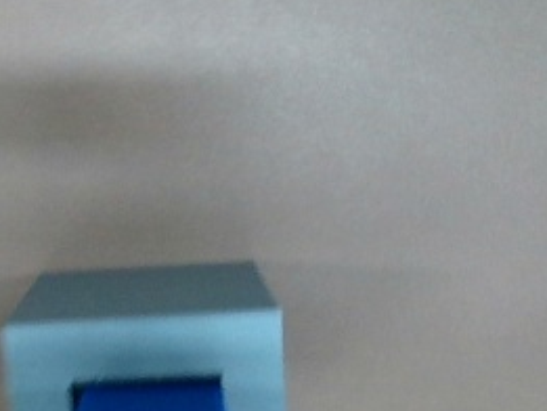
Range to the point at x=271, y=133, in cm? Estimated at 33.3 cm.
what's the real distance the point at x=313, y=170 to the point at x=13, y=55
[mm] Somewhere around 130 mm.
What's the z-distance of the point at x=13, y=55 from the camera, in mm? Around 316 mm.
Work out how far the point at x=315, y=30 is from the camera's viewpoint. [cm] Roughly 33.0 cm from the viewpoint.
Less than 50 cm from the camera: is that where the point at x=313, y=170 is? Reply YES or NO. YES
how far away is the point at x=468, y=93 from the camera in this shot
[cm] I'd estimate 34.2 cm.
